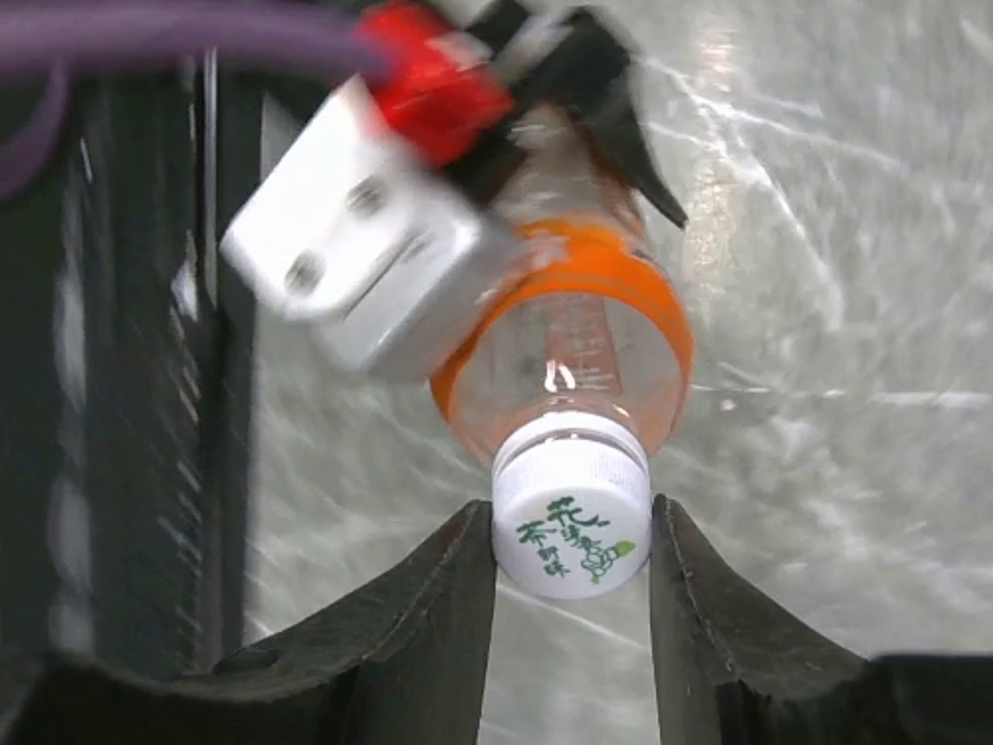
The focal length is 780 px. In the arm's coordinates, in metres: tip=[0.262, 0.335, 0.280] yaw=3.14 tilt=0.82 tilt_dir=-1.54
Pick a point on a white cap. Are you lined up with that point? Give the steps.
White cap: pixel (571, 496)
Where the gripper would land if lowered vertically: (569, 518)
Offset right in the picture ≈ 0.002 m
Offset up in the picture ≈ 0.007 m
Picture right, in the arm's axes = (cos(yaw), sin(yaw)) = (cos(3.14), sin(3.14)) = (-1.000, 0.002)
Picture up, in the arm's axes = (-sin(yaw), cos(yaw)) = (-0.002, -1.000)
Move = offset right × picture right + offset up × picture up = 0.002 × (-1.000, 0.002) + 0.007 × (-0.002, -1.000) = (-0.002, -0.007) m
Target = tip + move = (0.262, 0.335) + (-0.002, -0.007) = (0.260, 0.328) m
Length of the move = √((-0.002)² + (-0.007)²) = 0.007 m
Lined up (within 0.02 m)? 0.007 < 0.02, so yes
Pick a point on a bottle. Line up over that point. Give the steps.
Bottle: pixel (563, 395)
Where the gripper would land if lowered vertically: (569, 518)
Offset right in the picture ≈ -0.001 m
Offset up in the picture ≈ 0.024 m
Picture right, in the arm's axes = (cos(yaw), sin(yaw)) = (cos(3.14), sin(3.14)) = (-1.000, 0.002)
Picture up, in the arm's axes = (-sin(yaw), cos(yaw)) = (-0.002, -1.000)
Move = offset right × picture right + offset up × picture up = -0.001 × (-1.000, 0.002) + 0.024 × (-0.002, -1.000) = (0.001, -0.024) m
Target = tip + move = (0.262, 0.335) + (0.001, -0.024) = (0.263, 0.311) m
Length of the move = √(0.001² + (-0.024)²) = 0.024 m
Already lined up (within 0.02 m)? 0.024 ≥ 0.02, so no
